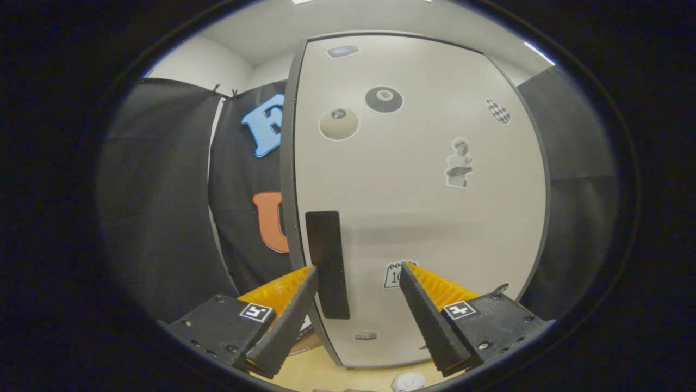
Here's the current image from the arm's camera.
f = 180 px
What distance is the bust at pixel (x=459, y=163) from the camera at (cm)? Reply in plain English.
16.0 centimeters or so.
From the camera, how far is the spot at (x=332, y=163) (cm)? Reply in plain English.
I'd say 17.2 centimeters.
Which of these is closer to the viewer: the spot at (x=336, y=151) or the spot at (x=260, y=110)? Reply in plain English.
Should be the spot at (x=336, y=151).
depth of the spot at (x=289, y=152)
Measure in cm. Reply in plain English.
I'd say 17.4 centimeters.
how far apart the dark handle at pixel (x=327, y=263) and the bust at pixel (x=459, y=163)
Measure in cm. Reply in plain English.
~17.6 centimeters
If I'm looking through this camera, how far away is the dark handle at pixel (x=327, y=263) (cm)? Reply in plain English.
I'd say 15.6 centimeters.
